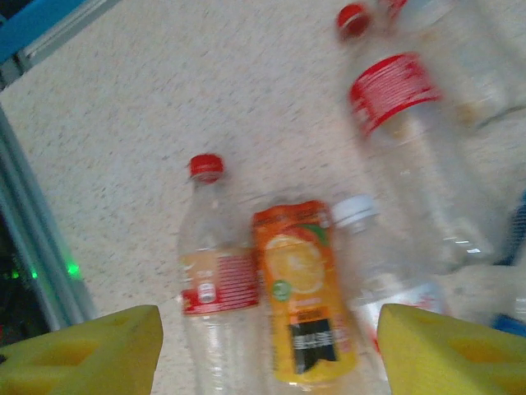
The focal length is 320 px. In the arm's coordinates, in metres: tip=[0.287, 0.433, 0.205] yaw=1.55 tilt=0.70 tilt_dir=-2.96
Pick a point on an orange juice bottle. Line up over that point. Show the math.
Orange juice bottle: pixel (313, 346)
Going straight down, the gripper lands at: (300, 294)
Error right in the image ≈ 0.008 m
Error up in the image ≈ -0.033 m
Image right, in the arm's axes = (cos(yaw), sin(yaw)) = (cos(1.55), sin(1.55)) = (0.021, 1.000)
Image up, in the arm's axes = (-sin(yaw), cos(yaw)) = (-1.000, 0.021)
Move = error right · image right + error up · image up = 0.008 · (0.021, 1.000) + (-0.033) · (-1.000, 0.021) = (0.033, 0.007) m
Target = tip + move = (0.287, 0.433) + (0.033, 0.007) = (0.320, 0.440) m
Length of the move = √(0.033² + 0.007²) = 0.034 m
Lined up already (within 0.02 m)? 0.034 ≥ 0.02, so no
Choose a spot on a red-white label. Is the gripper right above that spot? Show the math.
Red-white label: pixel (397, 84)
Going straight down, the gripper lands at: (300, 294)
Error right in the image ≈ 0.076 m
Error up in the image ≈ 0.150 m
Image right, in the arm's axes = (cos(yaw), sin(yaw)) = (cos(1.55), sin(1.55)) = (0.021, 1.000)
Image up, in the arm's axes = (-sin(yaw), cos(yaw)) = (-1.000, 0.021)
Move = error right · image right + error up · image up = 0.076 · (0.021, 1.000) + 0.150 · (-1.000, 0.021) = (-0.148, 0.079) m
Target = tip + move = (0.287, 0.433) + (-0.148, 0.079) = (0.139, 0.512) m
Length of the move = √((-0.148)² + 0.079²) = 0.168 m
Lined up (within 0.02 m)? 0.168 ≥ 0.02, so no
